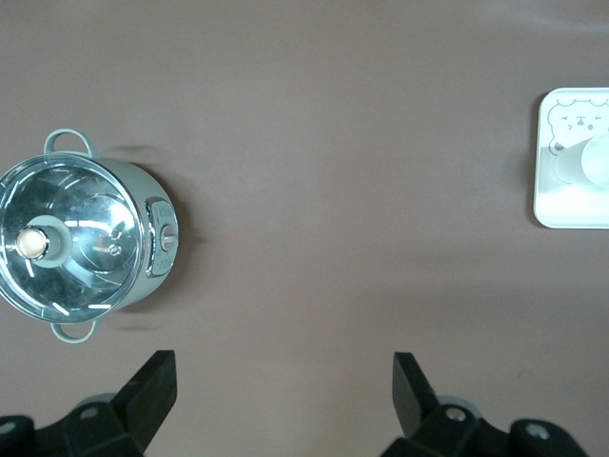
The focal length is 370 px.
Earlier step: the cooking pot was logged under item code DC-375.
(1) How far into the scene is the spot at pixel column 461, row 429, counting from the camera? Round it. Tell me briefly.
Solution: 10 centimeters, roughly.
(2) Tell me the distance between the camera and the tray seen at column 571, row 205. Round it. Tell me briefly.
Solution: About 59 centimeters from the camera.
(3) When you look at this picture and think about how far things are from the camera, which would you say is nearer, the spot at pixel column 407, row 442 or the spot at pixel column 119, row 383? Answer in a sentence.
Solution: It looks like the spot at pixel column 407, row 442 is nearer.
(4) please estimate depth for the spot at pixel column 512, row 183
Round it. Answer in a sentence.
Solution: The spot at pixel column 512, row 183 sits about 60 centimeters away.
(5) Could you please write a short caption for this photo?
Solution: A robot's view of a tabletop with kitchen items set well apart.
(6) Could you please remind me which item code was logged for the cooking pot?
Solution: DC-375
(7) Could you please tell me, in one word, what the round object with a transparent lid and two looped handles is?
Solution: Pot
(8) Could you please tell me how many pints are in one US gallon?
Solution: 8 pints
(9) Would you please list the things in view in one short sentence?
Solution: There is a pot with a clear lid, a white tray with a cartoon animal face, a white cup on the tray, and black gripper parts.
